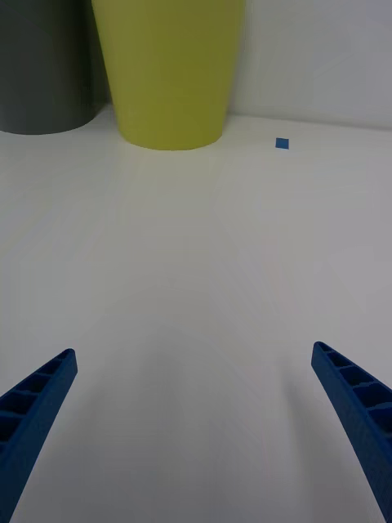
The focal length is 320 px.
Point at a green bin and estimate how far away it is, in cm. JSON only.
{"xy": [169, 69], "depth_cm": 36.6}
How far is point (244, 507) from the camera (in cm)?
15.0
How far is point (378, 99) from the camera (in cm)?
51.1
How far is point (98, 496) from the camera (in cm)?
15.0
